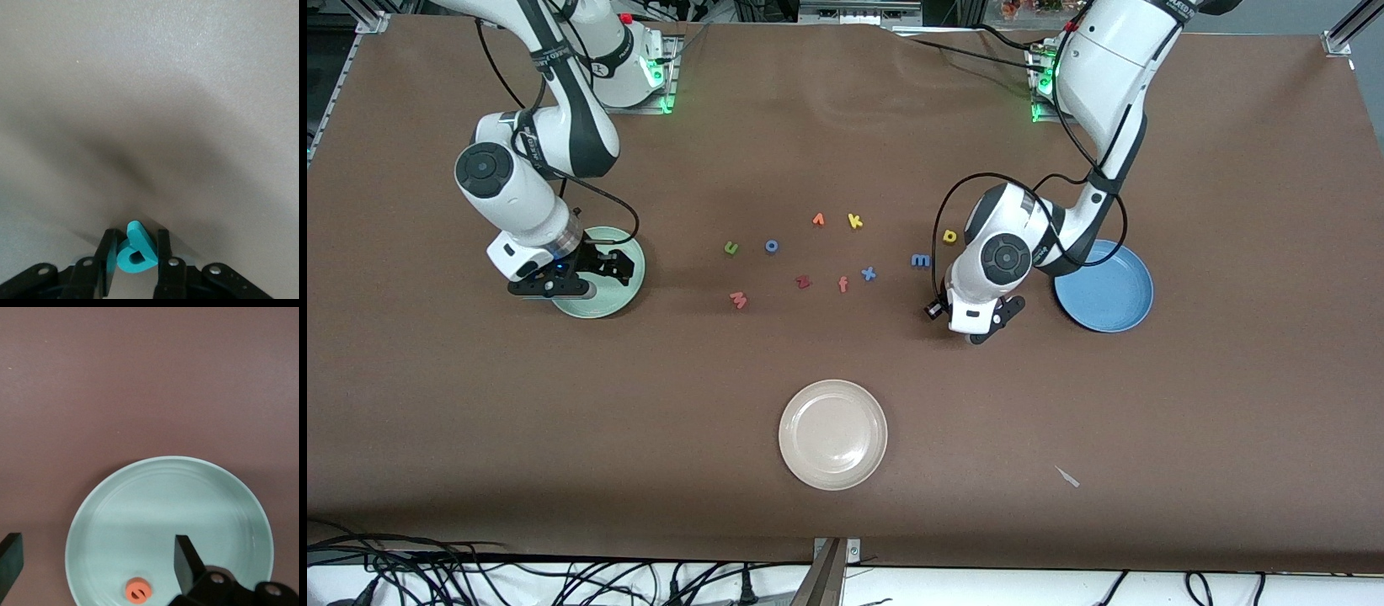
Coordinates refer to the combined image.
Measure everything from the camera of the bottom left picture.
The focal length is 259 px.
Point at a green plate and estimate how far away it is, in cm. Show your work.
Pixel: (182, 506)
Endpoints: (65, 548), (265, 513)
Size in pixels = sqrt((265 - 65)^2 + (548 - 513)^2) = 203 px
True size ≈ 18.8 cm
Distance from the camera = focal length * true size / size in pixels = 259 * 18.8 / 203 = 24.0 cm
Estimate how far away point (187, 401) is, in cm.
25.6
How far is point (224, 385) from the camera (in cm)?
25.5
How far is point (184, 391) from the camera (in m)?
0.255
